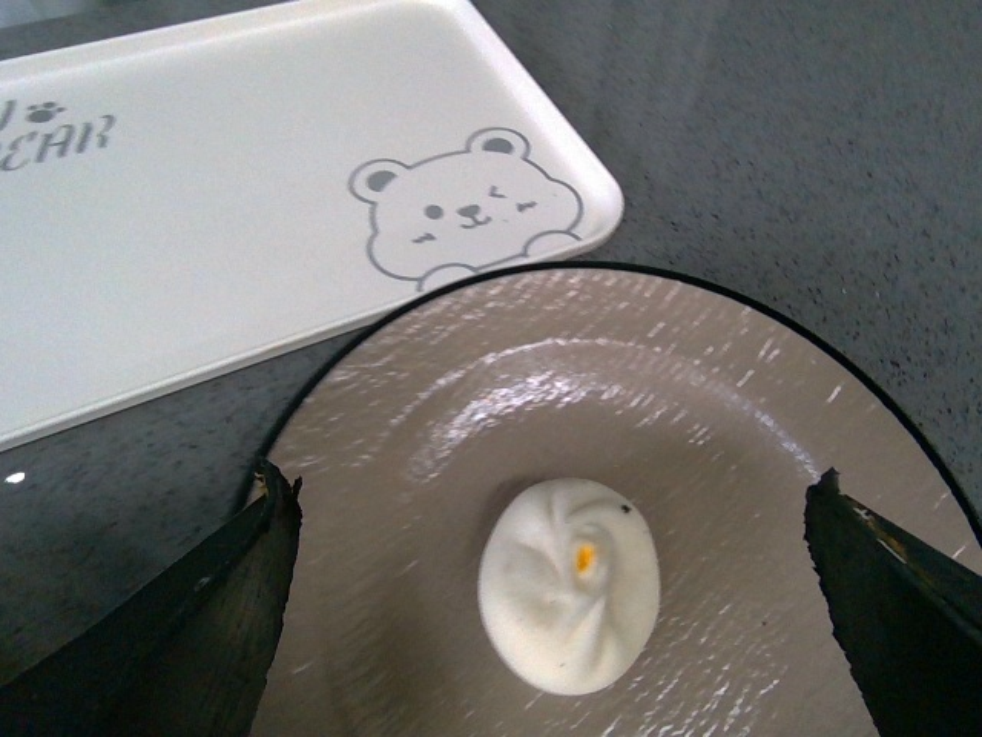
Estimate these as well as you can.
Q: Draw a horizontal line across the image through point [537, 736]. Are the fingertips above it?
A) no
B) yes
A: B)
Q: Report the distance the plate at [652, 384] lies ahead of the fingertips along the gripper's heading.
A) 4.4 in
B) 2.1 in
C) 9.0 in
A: A)
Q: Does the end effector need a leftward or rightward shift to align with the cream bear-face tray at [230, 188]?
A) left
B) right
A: A)
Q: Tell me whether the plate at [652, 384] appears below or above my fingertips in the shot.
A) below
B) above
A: B)
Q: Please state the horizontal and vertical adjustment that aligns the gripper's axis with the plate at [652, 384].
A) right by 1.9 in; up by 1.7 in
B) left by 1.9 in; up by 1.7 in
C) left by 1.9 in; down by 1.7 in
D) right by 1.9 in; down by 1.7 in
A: D)
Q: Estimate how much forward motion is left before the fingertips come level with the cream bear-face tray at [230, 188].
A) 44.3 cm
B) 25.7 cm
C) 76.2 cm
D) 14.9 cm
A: B)
